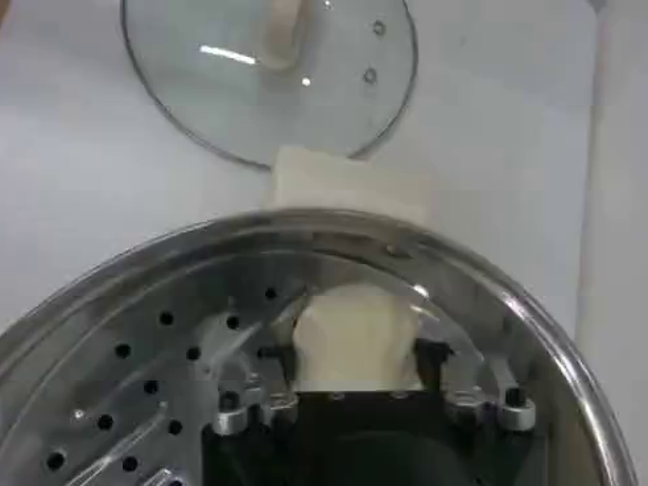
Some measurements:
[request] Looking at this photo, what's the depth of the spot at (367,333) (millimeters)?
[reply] ~195 mm
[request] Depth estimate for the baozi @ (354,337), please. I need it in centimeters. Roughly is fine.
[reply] ~19 cm
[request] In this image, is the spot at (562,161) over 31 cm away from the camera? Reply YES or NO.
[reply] YES
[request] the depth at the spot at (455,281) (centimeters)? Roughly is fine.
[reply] ~19 cm
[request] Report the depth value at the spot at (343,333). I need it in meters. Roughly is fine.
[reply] ~0.19 m
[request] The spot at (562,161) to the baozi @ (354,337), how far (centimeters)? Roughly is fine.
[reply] ~41 cm
